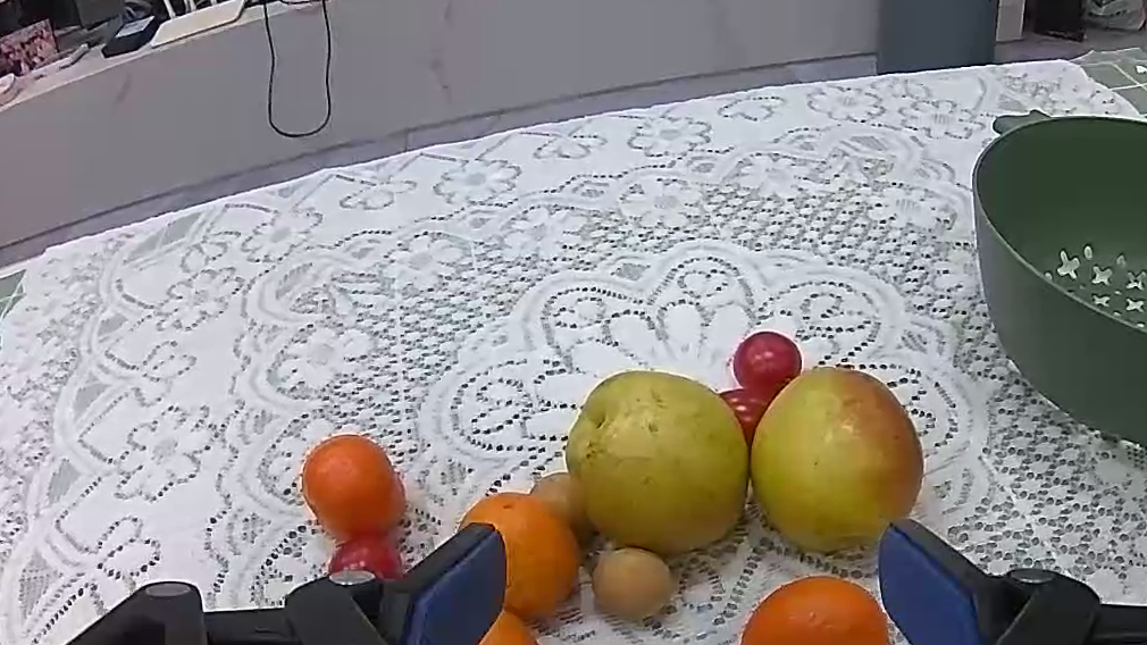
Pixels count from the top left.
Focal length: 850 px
A cursor meant for the fruits at (x=660, y=465) was placed on the worktop at (x=234, y=306) by mistake. Which direction, as seen in this photo, corrects it: right or left? Format: JSON -> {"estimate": "right"}
Scanning the image like a line of Arabic text, which would you come to first, the worktop at (x=234, y=306) or the fruits at (x=660, y=465)? Format: JSON -> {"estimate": "the fruits"}
